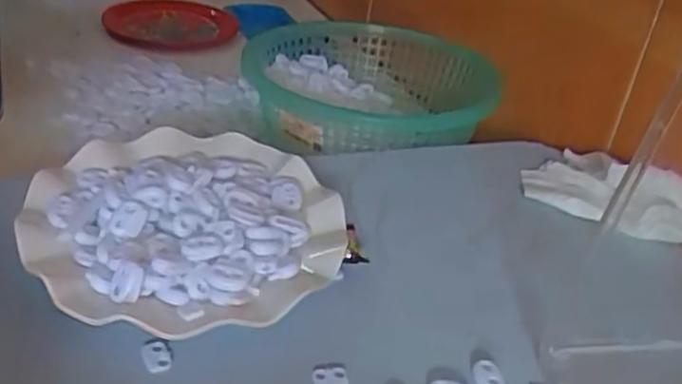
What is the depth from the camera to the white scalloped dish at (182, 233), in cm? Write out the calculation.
Edges: (20, 258), (344, 208)
True size across the view ≈ 19.5 cm
Apparent size = √((344 − 20)² + (258 − 208)²) = 328 px
Focal length ≈ 720 px
Distance from the camera = focal length × true size ÷ apparent size = 720 × 19.5 ÷ 328 = 42.8 cm
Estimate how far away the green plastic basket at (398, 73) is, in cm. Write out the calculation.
Edges: (241, 74), (499, 74)
True size across the view ≈ 25.0 cm
Apparent size = 499 − 241 = 258 px
Distance from the camera = focal length × true size ÷ apparent size = 720 × 25.0 ÷ 258 = 69.8 cm
